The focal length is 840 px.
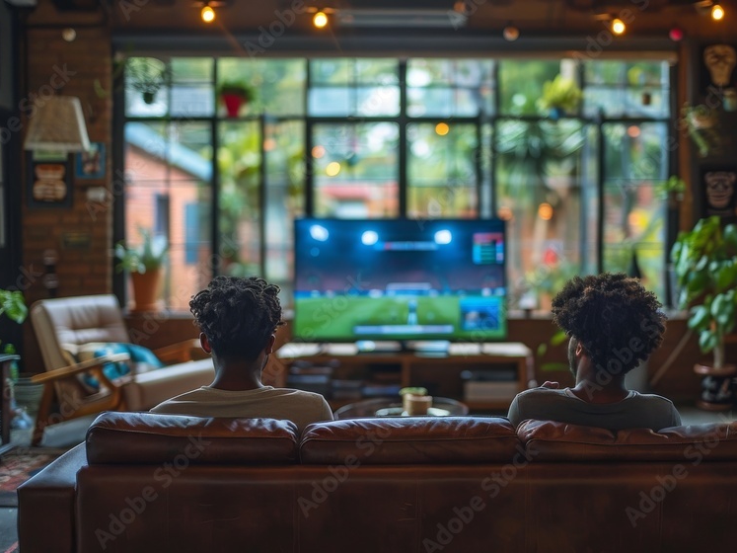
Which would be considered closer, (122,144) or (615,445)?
(615,445)

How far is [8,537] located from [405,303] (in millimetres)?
2800

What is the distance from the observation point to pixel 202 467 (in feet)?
6.60

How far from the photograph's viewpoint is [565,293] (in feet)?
8.02

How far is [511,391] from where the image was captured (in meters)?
5.21

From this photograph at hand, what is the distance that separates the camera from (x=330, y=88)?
6157 millimetres

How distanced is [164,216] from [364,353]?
1.94 m

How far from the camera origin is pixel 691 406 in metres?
5.68

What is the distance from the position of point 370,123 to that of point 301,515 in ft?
14.8

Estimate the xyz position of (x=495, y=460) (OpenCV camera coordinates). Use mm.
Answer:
(311, 449, 2032)

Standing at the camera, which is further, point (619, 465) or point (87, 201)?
point (87, 201)

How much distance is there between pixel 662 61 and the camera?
5.98m

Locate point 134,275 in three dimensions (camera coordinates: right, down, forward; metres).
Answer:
(-1.64, -0.01, 5.96)

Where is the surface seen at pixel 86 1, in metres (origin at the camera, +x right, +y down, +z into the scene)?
(-1.95, -1.90, 5.87)

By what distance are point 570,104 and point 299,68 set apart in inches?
79.0

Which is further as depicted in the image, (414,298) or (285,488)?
(414,298)

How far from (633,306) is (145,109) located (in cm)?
471

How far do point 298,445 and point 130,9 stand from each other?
15.6 feet

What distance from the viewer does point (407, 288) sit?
539 centimetres

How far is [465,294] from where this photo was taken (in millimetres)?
5389

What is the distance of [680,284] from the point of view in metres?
5.57
